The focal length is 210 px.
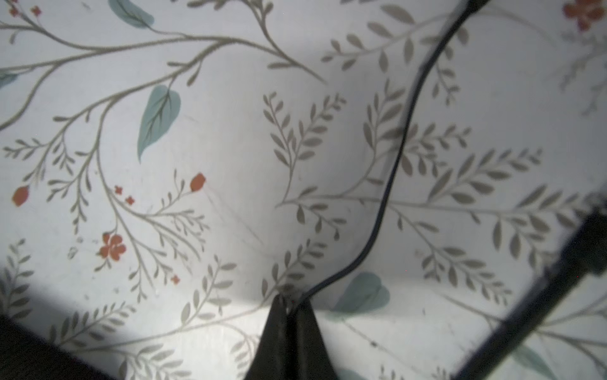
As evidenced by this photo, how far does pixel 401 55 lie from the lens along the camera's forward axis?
0.289 ft

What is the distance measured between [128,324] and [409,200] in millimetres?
144

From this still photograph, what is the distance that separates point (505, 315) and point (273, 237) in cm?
11.1

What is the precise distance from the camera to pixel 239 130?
9.3 cm

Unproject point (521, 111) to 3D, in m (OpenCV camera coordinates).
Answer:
(0.096, -0.029, 0.088)

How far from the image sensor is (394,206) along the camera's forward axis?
9.4cm

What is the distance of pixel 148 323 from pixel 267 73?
0.123 meters

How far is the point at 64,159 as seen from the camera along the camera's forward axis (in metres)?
0.097

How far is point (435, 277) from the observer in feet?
0.316

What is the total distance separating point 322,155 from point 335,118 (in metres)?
0.016

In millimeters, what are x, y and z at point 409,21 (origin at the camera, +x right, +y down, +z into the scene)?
(48, -62, 87)

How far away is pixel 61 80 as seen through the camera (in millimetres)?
94

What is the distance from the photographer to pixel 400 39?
0.088 metres

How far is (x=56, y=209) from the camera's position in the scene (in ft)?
0.327

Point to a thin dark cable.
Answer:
[394, 165]
